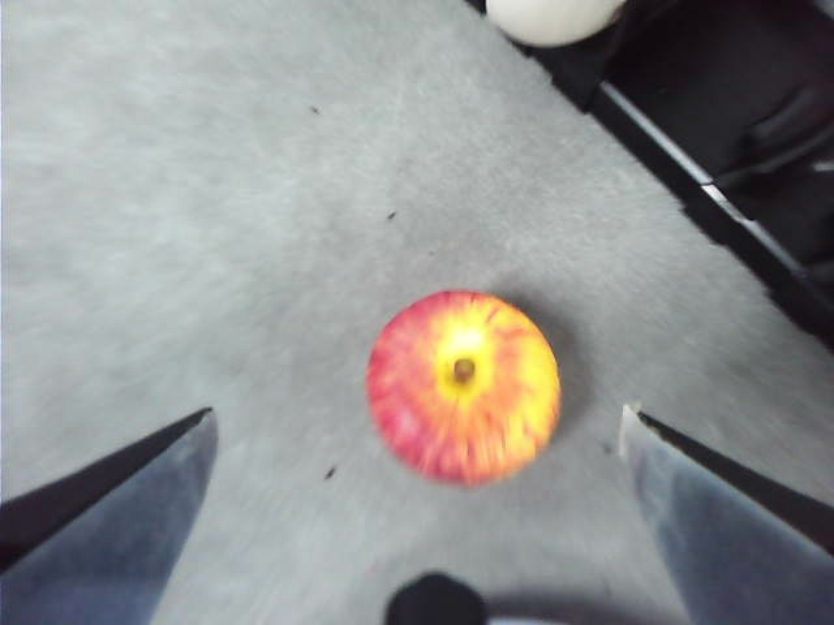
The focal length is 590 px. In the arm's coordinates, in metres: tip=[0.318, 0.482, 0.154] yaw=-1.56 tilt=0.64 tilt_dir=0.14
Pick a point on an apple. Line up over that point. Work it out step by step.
Apple: pixel (465, 386)
Where the gripper would land: (442, 438)
Gap right in the image ≈ 0.008 m
Gap up in the image ≈ 0.018 m
Image right, in the arm's axes = (cos(yaw), sin(yaw)) = (cos(-1.56), sin(-1.56)) = (0.011, -1.000)
Image up, in the arm's axes = (-sin(yaw), cos(yaw)) = (1.000, 0.011)
Move = gap right × image right + gap up × image up = 0.008 × (0.011, -1.000) + 0.018 × (1.000, 0.011) = (0.018, -0.008) m
New position = tip + move = (0.318, 0.482) + (0.018, -0.008) = (0.336, 0.474) m
Distance to move = √(0.018² + (-0.008)²) = 0.01970 m
Lined up before the move (within 0.02 m)? 0.01970 < 0.02, so yes
